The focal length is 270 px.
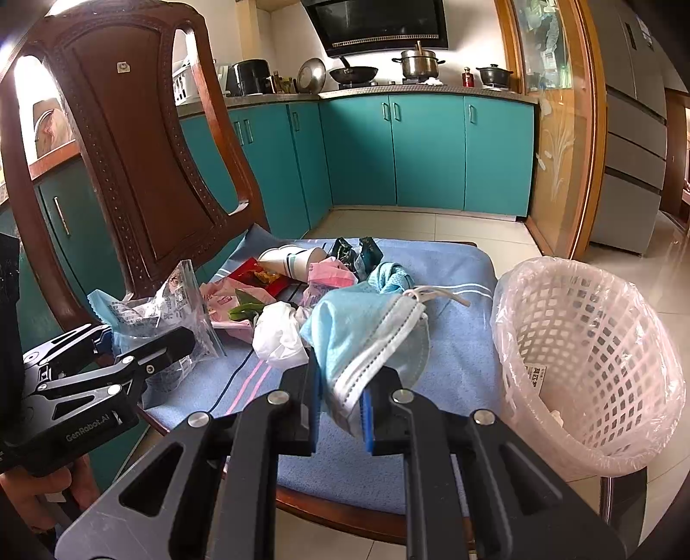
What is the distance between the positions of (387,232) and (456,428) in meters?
1.405

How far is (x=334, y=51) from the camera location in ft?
4.613

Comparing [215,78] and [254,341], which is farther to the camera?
[215,78]

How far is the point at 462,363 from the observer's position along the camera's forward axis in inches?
9.13

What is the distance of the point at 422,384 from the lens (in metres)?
0.225

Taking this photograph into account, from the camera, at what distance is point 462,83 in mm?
1326

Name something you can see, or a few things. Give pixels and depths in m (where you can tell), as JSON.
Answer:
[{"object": "white trash basket", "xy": [591, 362]}, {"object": "blue face mask", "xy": [371, 340], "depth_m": 0.097}, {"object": "white plastic bag", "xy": [280, 332], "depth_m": 0.230}, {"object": "red wrapper", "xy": [263, 276], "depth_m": 0.371}]

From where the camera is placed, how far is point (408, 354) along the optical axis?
0.346ft

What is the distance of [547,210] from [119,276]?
5.688 feet

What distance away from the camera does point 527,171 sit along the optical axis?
1.170 m

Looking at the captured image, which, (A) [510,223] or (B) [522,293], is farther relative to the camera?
(A) [510,223]

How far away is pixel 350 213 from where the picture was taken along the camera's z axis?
5.492 ft

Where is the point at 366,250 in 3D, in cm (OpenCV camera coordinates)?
(3.2, -3.7, 34.6)

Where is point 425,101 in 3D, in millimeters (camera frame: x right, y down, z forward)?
(455, -968, 1158)

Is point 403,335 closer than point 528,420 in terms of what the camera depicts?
Yes

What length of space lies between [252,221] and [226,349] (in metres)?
0.260

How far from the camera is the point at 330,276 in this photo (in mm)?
302

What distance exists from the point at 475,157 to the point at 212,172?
4.359 feet
